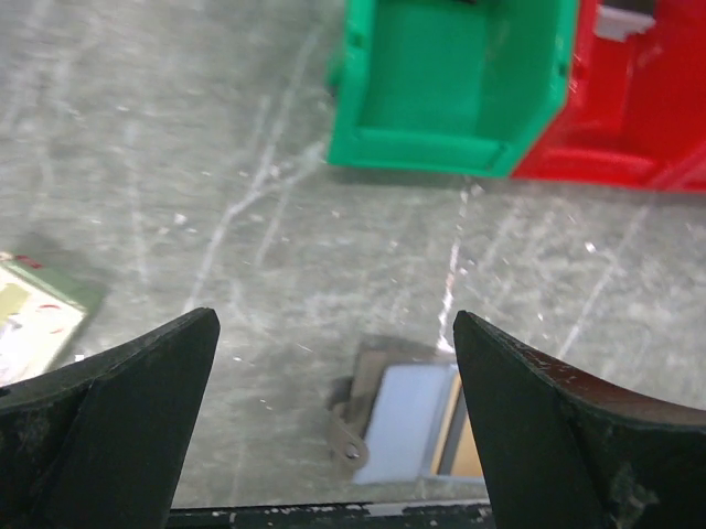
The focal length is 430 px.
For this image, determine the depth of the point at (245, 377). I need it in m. 0.303
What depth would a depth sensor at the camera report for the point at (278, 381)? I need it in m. 0.309
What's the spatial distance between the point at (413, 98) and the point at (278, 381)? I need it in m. 0.218
